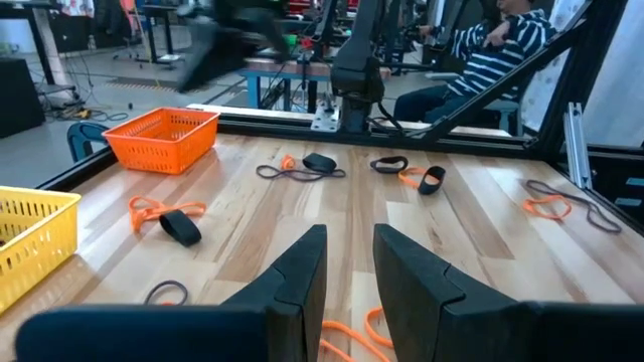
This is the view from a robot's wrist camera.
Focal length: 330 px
In distance from the camera, the yellow basket @ (38, 234) compared with the orange basket @ (146, 147) is closer.
The sideways direction that takes the gripper toward the orange basket @ (146, 147) is left.
To line the yellow basket @ (38, 234) up with the gripper, the robot's other arm would have to move it in this image to the right.
In this shot, the vertical image direction of the orange basket @ (146, 147) with respect to the yellow basket @ (38, 234) is up.
